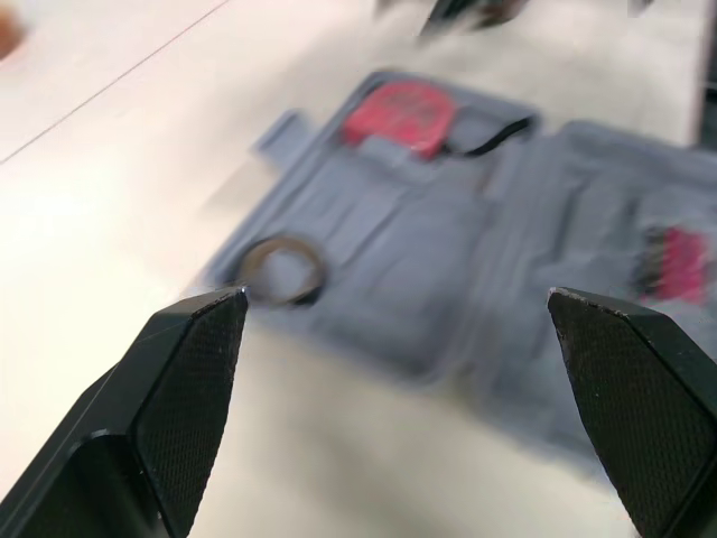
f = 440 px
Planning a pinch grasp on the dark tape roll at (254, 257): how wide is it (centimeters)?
4.4 centimeters
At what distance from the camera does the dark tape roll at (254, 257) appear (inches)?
8.7 inches
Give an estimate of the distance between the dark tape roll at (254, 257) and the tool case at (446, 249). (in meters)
0.097 meters
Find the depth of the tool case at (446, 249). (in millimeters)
224 millimeters
